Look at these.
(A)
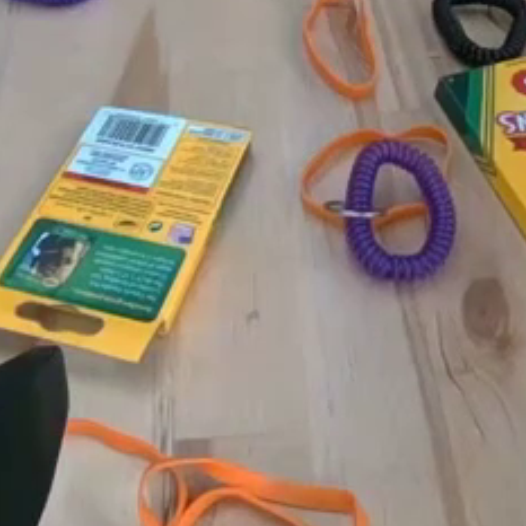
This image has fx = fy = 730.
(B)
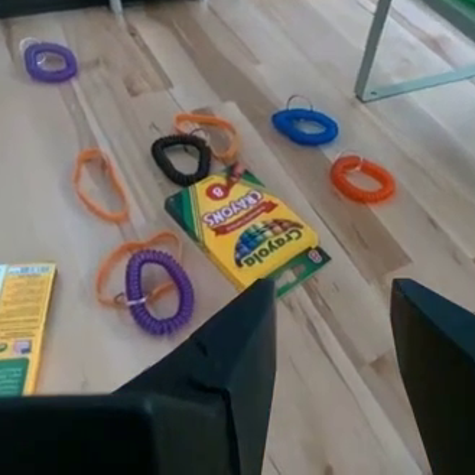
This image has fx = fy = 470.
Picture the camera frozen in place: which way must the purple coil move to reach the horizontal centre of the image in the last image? Right
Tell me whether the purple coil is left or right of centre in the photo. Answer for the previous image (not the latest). Right
